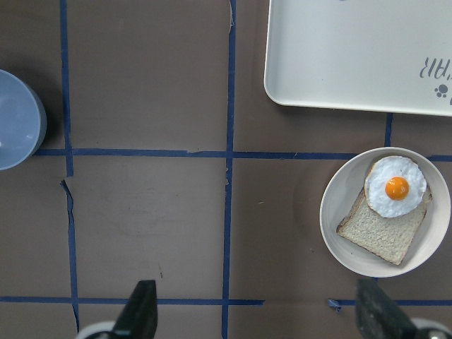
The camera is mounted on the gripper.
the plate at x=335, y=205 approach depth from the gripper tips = 0.34 metres
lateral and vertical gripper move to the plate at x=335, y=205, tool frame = 0.15 metres right / 0.03 metres down
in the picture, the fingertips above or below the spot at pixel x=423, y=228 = below
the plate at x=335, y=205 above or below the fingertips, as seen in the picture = above
